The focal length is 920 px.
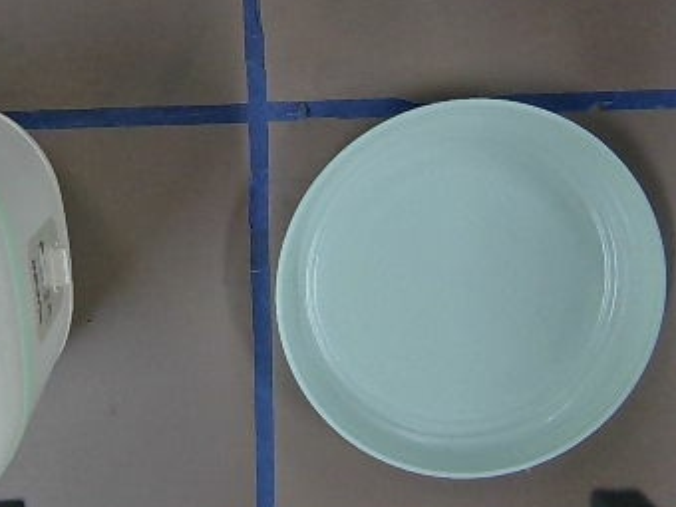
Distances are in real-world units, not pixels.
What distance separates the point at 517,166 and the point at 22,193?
25.1cm

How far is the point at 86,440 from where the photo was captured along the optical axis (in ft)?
1.671

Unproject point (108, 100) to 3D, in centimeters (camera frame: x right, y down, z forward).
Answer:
(-12.0, -8.0, 46.8)

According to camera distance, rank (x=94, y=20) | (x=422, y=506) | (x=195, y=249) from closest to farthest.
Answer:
(x=94, y=20) < (x=195, y=249) < (x=422, y=506)

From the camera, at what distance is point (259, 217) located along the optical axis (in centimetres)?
49.0

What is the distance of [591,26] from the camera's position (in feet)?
1.588

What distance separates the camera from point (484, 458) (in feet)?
1.689

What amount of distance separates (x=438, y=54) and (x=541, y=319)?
0.497 feet

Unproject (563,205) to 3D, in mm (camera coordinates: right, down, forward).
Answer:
(117, -26, 493)

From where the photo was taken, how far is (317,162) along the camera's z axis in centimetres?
48.7

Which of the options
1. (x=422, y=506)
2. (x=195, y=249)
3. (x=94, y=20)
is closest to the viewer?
(x=94, y=20)

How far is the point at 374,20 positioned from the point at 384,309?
15.2 centimetres

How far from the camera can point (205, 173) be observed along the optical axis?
48.2 cm

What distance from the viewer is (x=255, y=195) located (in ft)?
1.599

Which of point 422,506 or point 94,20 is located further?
point 422,506

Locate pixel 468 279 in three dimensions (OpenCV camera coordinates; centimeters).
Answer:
(6.8, 1.3, 50.0)

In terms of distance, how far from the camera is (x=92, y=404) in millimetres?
505

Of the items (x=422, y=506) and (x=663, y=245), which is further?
(x=422, y=506)

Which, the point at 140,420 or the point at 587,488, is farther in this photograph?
the point at 587,488

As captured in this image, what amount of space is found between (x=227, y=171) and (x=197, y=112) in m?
0.035

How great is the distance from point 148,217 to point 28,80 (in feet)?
0.313

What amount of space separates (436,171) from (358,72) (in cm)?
6.6

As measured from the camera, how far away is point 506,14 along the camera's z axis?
0.478 metres
